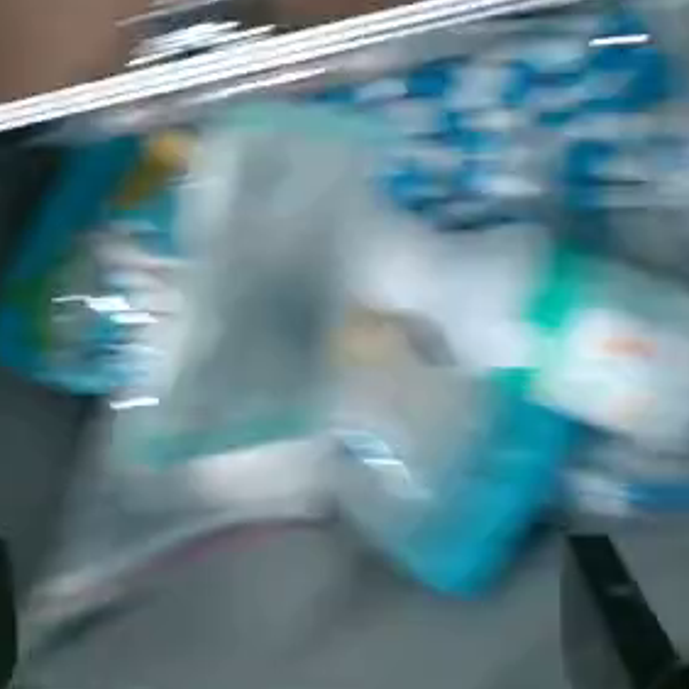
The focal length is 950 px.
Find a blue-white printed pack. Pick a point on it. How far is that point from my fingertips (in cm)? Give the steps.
Where the fingertips would meet: pixel (295, 545), depth ≈ 15.6 cm
Blue-white printed pack: pixel (504, 125), depth ≈ 26.8 cm
Forward = object depth - fingertip depth = 26.8 - 15.6 = 11.2 cm
Right of the fingertips ≈ 5.3 cm
Down from the fingertips ≈ -8.0 cm
Total distance = √(forward² + right² + down²) = √(11.2² + 5.3² + (-8.0)²) = 14.7 cm
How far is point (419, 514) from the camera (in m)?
0.27
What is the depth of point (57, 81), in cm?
34.1
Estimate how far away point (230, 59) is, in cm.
18.1
